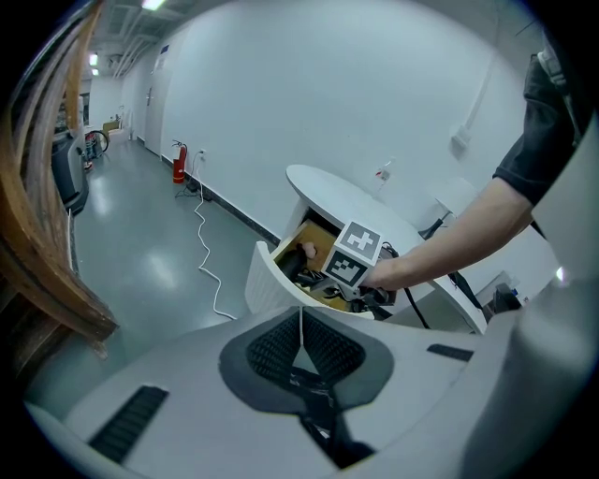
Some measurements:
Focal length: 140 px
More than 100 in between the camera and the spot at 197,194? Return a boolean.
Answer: false
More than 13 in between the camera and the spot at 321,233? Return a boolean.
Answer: true
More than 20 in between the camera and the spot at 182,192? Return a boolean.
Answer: true
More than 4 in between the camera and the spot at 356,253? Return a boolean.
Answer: true
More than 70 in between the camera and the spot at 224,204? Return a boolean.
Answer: false
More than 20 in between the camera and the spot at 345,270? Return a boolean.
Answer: false
